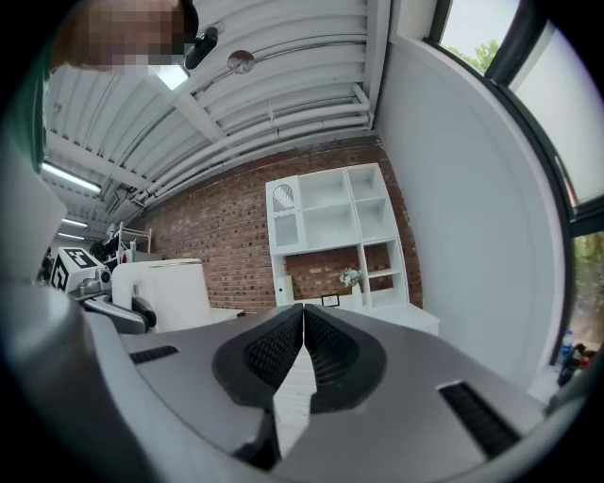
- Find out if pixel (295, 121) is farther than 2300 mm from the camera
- no
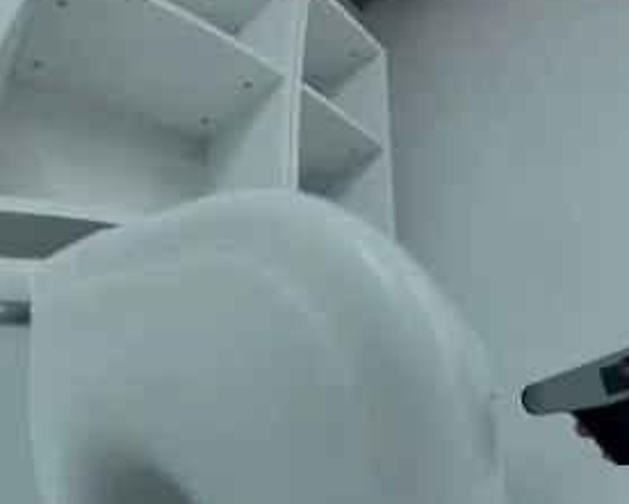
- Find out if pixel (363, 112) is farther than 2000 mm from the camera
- no
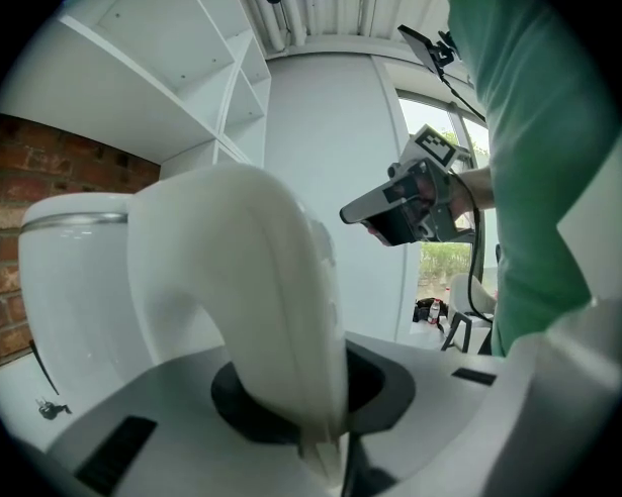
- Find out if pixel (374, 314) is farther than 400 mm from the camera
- yes
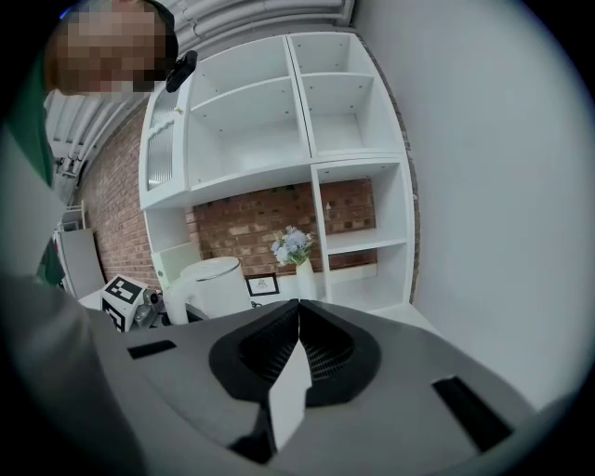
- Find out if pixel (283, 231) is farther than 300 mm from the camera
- yes
